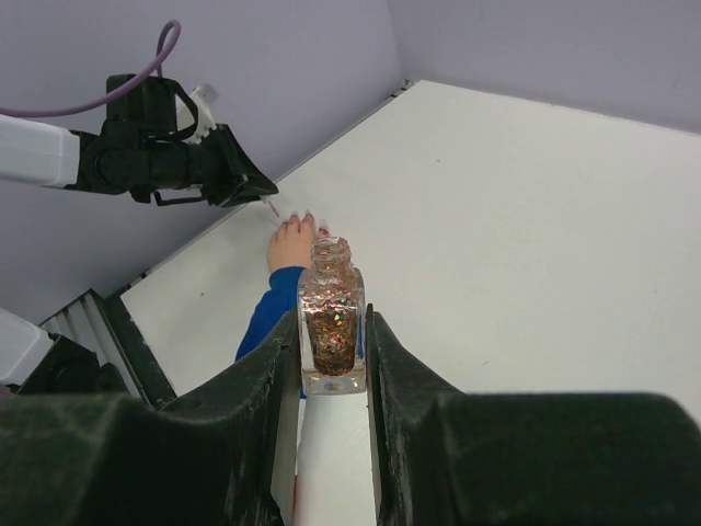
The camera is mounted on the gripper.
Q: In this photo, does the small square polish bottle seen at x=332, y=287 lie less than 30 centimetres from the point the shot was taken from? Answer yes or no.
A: Yes
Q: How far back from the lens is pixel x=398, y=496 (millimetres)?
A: The camera is 64 millimetres from pixel x=398, y=496.
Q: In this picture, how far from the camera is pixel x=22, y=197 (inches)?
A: 23.2 inches or so.
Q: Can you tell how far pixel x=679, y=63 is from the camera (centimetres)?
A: Roughly 52.9 centimetres from the viewpoint.
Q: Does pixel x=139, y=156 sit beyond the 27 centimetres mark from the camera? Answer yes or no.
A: Yes
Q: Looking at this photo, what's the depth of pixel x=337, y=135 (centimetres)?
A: Somewhere near 83.6 centimetres.
